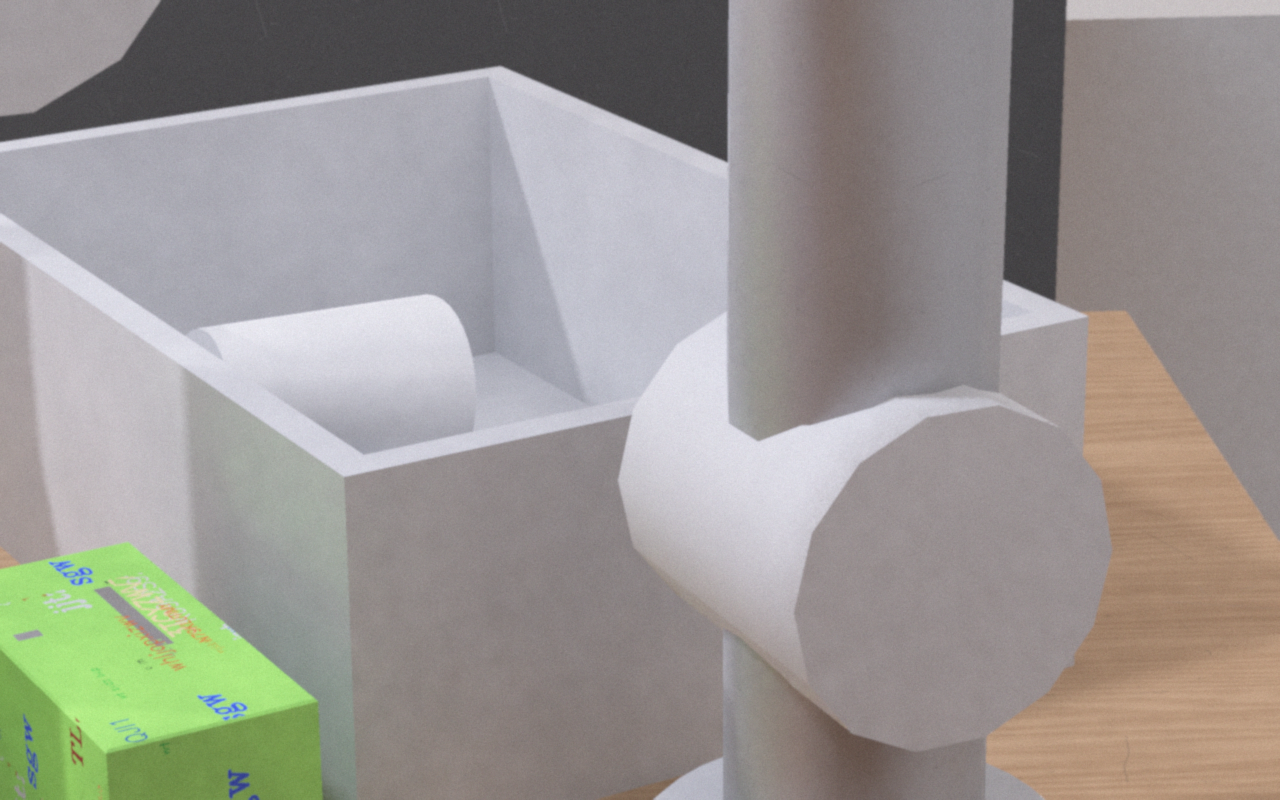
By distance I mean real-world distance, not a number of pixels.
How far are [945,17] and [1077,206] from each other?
153.97 inches

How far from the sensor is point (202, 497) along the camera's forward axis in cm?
100.5

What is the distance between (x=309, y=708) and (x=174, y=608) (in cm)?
7.6

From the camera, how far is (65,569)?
965 mm

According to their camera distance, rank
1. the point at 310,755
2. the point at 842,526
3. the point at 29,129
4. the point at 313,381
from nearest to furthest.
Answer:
the point at 842,526 < the point at 310,755 < the point at 313,381 < the point at 29,129

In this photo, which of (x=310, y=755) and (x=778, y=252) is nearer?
(x=778, y=252)

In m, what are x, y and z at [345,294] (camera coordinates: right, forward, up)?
(-0.118, 1.323, 0.042)

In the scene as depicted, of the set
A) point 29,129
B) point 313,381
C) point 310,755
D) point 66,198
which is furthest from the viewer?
point 29,129

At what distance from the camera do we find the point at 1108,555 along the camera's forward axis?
84.2 cm

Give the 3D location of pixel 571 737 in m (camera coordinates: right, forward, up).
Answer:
(-0.020, 0.979, -0.100)

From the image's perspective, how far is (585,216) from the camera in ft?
4.201

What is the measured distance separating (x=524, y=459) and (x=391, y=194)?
397 mm

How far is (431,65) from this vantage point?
1579 mm

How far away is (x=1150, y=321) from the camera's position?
4178 mm

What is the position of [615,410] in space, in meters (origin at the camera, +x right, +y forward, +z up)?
(-0.007, 0.960, -0.003)

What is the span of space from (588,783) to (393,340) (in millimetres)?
186

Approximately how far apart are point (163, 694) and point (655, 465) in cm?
14.5

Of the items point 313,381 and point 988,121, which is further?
point 313,381

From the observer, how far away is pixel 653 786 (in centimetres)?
99.9

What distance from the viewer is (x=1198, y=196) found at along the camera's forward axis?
15.418ft

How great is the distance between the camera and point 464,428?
1.106 meters

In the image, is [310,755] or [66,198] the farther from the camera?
[66,198]

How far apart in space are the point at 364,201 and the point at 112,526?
0.895 ft
